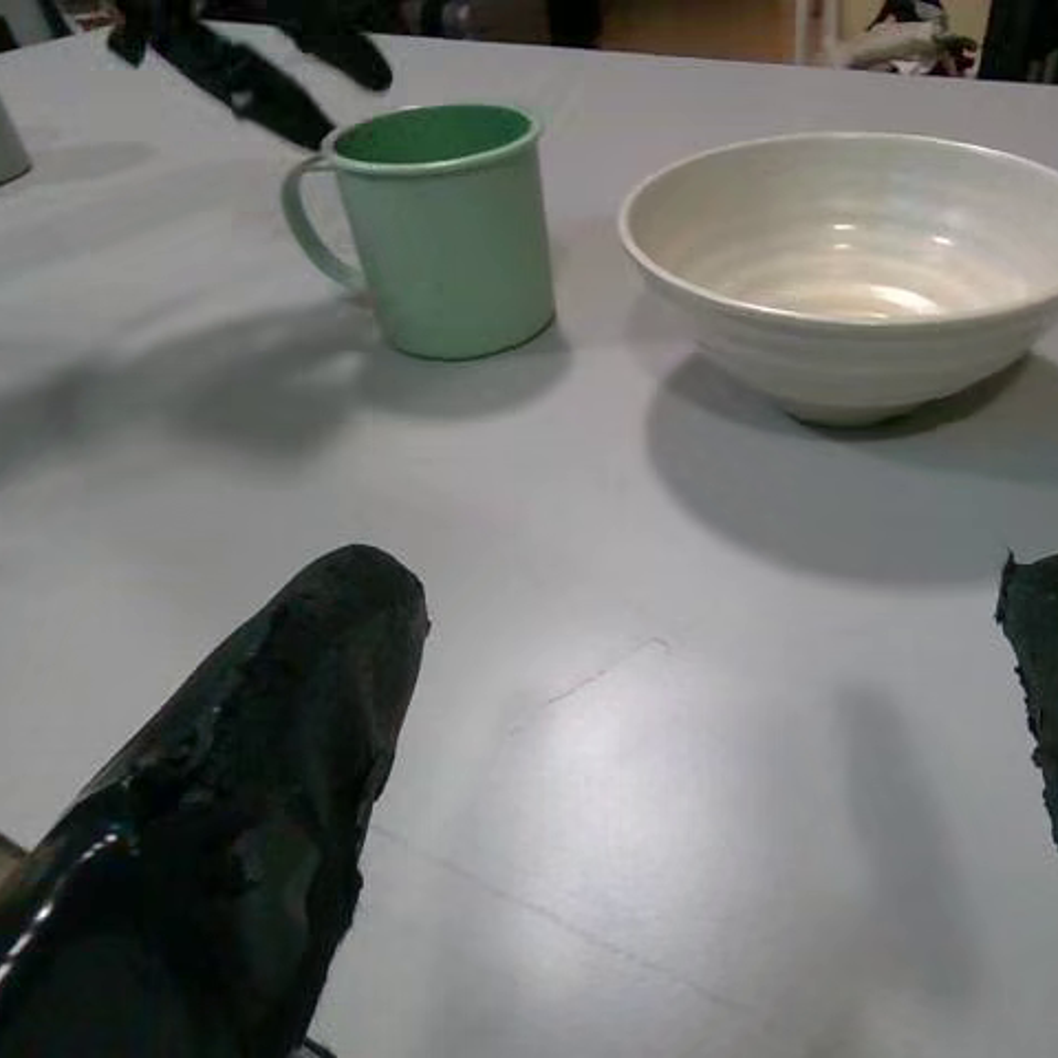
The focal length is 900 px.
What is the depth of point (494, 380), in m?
0.356
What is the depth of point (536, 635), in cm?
25.2
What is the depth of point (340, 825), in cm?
7.6
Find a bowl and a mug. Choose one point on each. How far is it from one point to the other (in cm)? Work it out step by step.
Bowl: at (858, 274), depth: about 35.1 cm
Mug: at (441, 181), depth: about 32.4 cm
Offset across the image: about 16.0 cm
Depth offset = 35.1 - 32.4 = 2.7 cm
Distance = sqrt(offset across the image^2 + depth offset^2) = sqrt(16.0^2 + 2.7^2) = 16.2 cm
